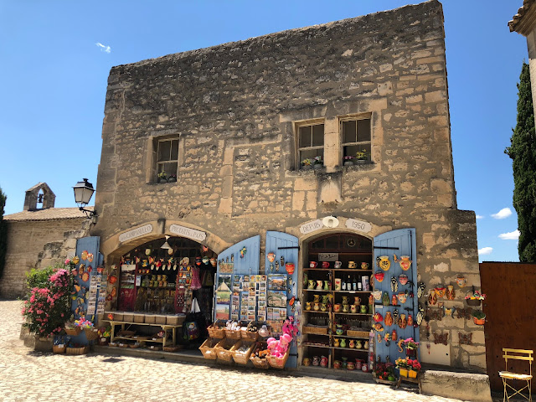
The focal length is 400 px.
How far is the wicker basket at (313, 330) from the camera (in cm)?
625.8
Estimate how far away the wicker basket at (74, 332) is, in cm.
758.6
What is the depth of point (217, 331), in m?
6.559
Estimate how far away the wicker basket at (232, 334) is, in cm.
641.8
